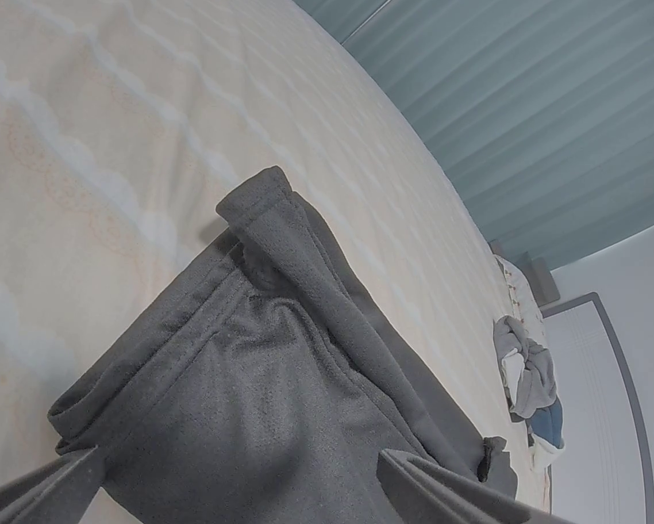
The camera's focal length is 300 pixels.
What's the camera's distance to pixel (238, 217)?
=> 0.139 metres
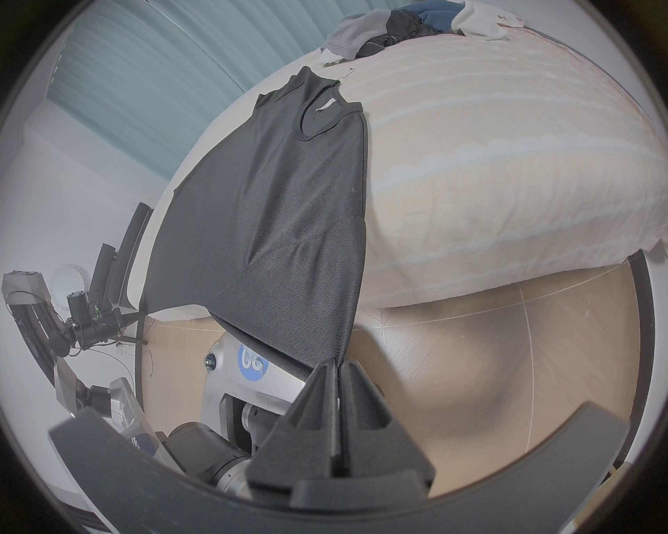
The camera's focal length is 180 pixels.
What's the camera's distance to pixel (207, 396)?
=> 0.359 metres
